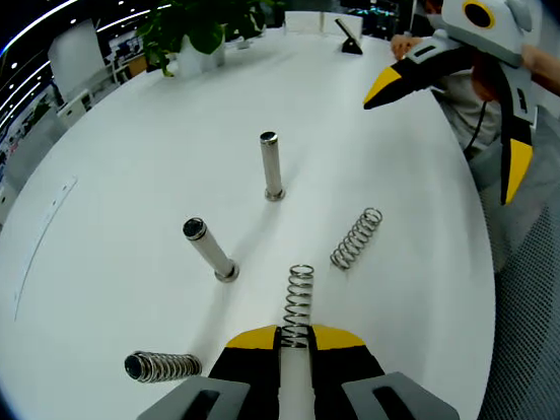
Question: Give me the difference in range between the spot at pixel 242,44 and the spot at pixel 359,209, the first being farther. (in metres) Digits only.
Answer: 0.467

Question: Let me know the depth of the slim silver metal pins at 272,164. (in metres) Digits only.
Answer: 0.153

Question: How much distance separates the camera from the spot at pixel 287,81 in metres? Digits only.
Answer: 0.355

